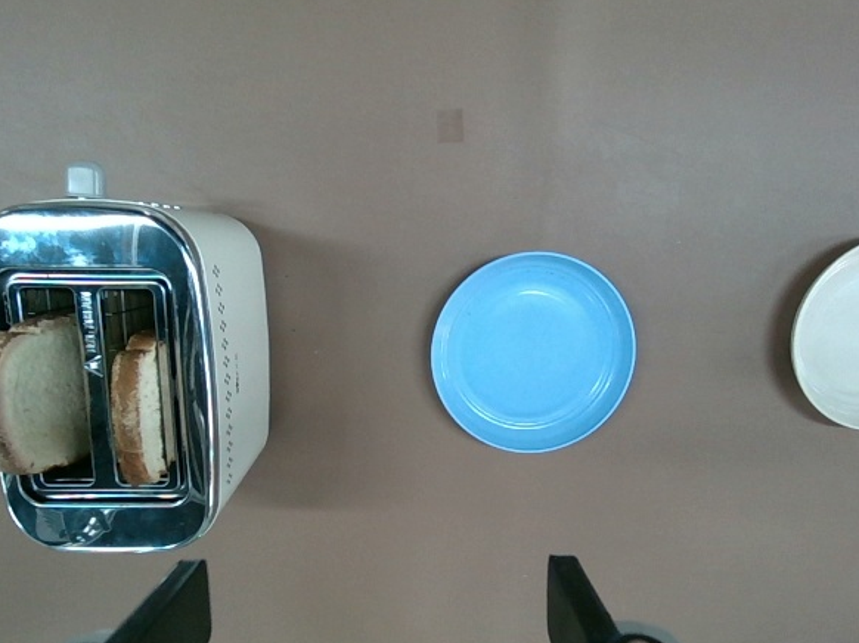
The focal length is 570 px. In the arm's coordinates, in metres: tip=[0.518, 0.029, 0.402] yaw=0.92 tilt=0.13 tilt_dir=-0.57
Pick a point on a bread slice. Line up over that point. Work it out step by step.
Bread slice: at (24, 372)
Going straight down, the gripper lands at: (402, 325)
Offset right in the image ≈ -0.234 m
Offset up in the image ≈ 0.012 m (as if seen from straight overhead; perspective puts the point's pixel below the landing spot)
Image right, in the arm's axes = (cos(yaw), sin(yaw)) = (cos(0.92), sin(0.92)) = (0.606, 0.796)
Image up, in the arm's axes = (-sin(yaw), cos(yaw)) = (-0.796, 0.606)
Move = offset right * image right + offset up * image up = -0.234 * (0.606, 0.796) + 0.012 * (-0.796, 0.606) = (-0.151, -0.179) m
New position = tip + move = (0.518, 0.029) + (-0.151, -0.179) = (0.367, -0.150) m
Length of the move = sqrt((-0.151)^2 + (-0.179)^2) = 0.234 m
Already lined up (within 0.02 m)? 0.234 >= 0.02, so no
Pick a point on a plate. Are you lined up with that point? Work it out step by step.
Plate: at (533, 354)
Going straight down, the gripper lands at: (402, 325)
Offset right in the image ≈ 0.129 m
Offset up in the image ≈ -0.031 m
Image right, in the arm's axes = (cos(yaw), sin(yaw)) = (cos(0.92), sin(0.92)) = (0.606, 0.796)
Image up, in the arm's axes = (-sin(yaw), cos(yaw)) = (-0.796, 0.606)
Move = offset right * image right + offset up * image up = 0.129 * (0.606, 0.796) + (-0.031) * (-0.796, 0.606) = (0.103, 0.084) m
New position = tip + move = (0.518, 0.029) + (0.103, 0.084) = (0.621, 0.113) m
Length of the move = sqrt(0.103^2 + 0.084^2) = 0.133 m
Lined up (within 0.02 m)? 0.133 >= 0.02, so no
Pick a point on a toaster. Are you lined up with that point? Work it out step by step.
Toaster: at (129, 266)
Going straight down, the gripper lands at: (402, 325)
Offset right in the image ≈ -0.172 m
Offset up in the image ≈ 0.075 m
Image right, in the arm's axes = (cos(yaw), sin(yaw)) = (cos(0.92), sin(0.92)) = (0.606, 0.796)
Image up, in the arm's axes = (-sin(yaw), cos(yaw)) = (-0.796, 0.606)
Move = offset right * image right + offset up * image up = -0.172 * (0.606, 0.796) + 0.075 * (-0.796, 0.606) = (-0.164, -0.091) m
New position = tip + move = (0.518, 0.029) + (-0.164, -0.091) = (0.354, -0.062) m
Length of the move = sqrt((-0.164)^2 + (-0.091)^2) = 0.188 m
Lined up (within 0.02 m)? 0.188 >= 0.02, so no
